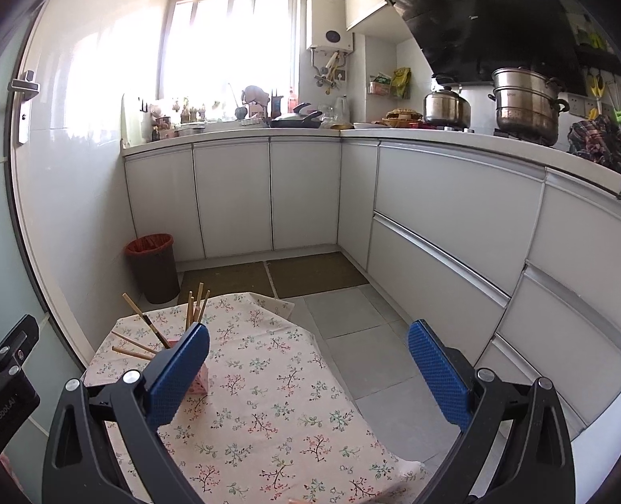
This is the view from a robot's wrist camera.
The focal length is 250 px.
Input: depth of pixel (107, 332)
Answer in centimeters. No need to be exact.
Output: 70
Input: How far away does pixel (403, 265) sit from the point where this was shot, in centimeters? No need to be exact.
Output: 93
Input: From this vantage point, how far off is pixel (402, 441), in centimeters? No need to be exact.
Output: 52
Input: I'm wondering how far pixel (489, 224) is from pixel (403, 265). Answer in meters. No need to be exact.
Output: 0.45
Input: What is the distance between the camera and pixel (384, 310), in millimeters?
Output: 1097
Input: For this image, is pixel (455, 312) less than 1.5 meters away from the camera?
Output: Yep
